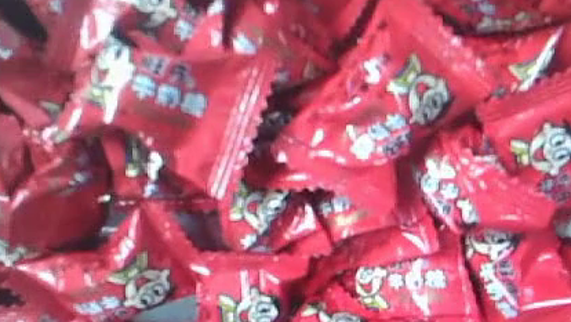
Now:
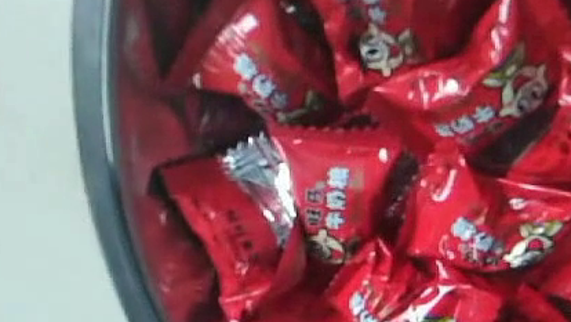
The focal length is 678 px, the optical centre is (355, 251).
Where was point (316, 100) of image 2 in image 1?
out of view
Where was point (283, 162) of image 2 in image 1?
out of view
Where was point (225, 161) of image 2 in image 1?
out of view
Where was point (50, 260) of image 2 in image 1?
out of view
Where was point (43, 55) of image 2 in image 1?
out of view
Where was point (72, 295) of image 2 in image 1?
out of view
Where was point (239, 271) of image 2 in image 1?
out of view
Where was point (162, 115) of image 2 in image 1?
out of view
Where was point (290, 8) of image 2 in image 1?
out of view
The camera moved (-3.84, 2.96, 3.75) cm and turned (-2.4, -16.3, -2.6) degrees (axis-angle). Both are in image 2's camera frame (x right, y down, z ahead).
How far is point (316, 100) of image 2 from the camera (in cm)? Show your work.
Match in image 1: out of view, so can't triangulate
Depth by eye ≈ 14.4 cm
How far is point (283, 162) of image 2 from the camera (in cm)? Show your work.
Match in image 1: out of view, so can't triangulate
Depth by eye ≈ 14.9 cm
